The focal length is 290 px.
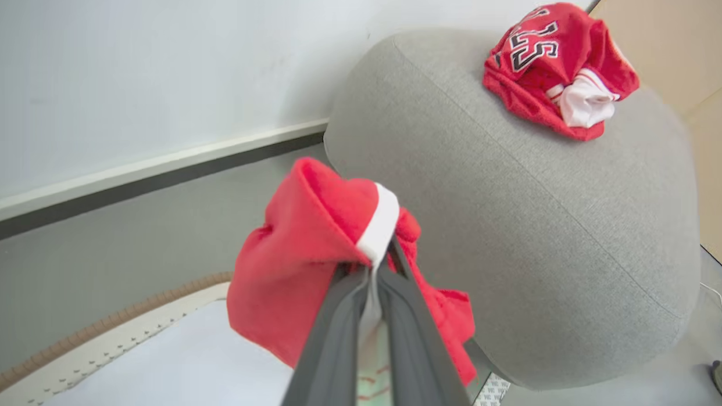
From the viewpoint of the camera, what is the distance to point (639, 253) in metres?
0.289

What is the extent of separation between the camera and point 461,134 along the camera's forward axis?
0.349 meters

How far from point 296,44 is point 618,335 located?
0.583m

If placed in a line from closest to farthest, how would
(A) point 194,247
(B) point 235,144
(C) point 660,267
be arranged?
(C) point 660,267 < (A) point 194,247 < (B) point 235,144

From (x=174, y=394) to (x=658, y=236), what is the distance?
566mm

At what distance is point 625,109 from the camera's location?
0.452 metres

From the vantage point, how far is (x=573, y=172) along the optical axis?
320 millimetres

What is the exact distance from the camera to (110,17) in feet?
0.950

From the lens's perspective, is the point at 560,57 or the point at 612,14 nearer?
the point at 560,57

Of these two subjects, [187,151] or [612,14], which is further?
[612,14]

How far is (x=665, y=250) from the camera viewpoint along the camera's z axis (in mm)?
296

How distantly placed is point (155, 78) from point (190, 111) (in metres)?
0.072

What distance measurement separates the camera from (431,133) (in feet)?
1.201

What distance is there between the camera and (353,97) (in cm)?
43.9

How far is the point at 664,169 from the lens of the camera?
37.7cm

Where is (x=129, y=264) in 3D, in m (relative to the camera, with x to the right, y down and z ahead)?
(-0.344, 0.092, 0.414)

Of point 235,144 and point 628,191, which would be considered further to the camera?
point 235,144

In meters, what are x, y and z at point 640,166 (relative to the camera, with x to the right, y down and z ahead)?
(0.370, -0.049, 0.357)

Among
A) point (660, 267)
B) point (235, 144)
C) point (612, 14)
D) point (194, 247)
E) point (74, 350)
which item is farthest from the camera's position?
point (612, 14)

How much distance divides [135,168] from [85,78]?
0.497ft

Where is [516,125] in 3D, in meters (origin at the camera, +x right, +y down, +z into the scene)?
(0.188, -0.094, 0.340)

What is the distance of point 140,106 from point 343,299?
0.448 meters

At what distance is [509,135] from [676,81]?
127.1 centimetres
